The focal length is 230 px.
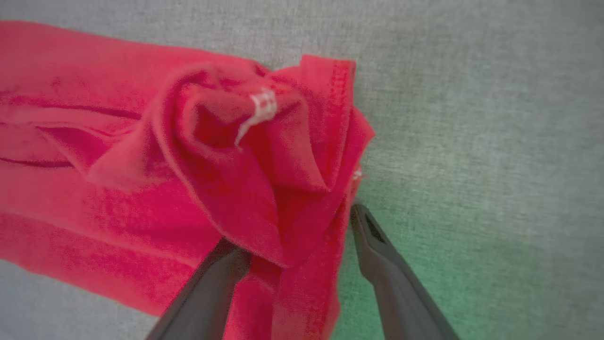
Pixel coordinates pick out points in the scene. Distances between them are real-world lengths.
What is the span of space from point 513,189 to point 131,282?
0.176 m

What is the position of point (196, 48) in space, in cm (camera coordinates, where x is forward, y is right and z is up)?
(11.2, -5.1, 5.9)

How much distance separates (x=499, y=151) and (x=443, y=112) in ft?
0.085

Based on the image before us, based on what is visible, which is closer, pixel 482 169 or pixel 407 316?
pixel 407 316

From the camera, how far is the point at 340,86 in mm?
86

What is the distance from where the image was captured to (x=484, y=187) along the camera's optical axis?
89 millimetres

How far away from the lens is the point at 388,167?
0.095 m

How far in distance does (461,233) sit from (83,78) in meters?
0.187

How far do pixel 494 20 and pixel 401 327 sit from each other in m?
0.120

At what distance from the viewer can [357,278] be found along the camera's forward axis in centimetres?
9.8

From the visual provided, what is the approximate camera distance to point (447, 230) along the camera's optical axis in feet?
0.298

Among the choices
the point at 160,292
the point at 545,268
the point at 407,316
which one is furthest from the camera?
the point at 160,292

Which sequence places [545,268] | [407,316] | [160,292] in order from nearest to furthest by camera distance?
1. [407,316]
2. [545,268]
3. [160,292]

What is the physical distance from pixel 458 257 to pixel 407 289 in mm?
42

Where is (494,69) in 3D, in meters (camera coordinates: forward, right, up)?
(0.090, 0.078, 0.041)

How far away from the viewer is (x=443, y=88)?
9.3cm

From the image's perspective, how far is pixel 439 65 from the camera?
0.307ft

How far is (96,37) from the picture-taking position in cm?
12.2

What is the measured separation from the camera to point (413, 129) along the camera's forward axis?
3.71 inches

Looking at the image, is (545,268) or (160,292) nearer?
(545,268)

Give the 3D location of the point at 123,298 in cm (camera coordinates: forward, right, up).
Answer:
(11.6, -9.1, -6.5)

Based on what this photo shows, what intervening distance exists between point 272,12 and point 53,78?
120mm
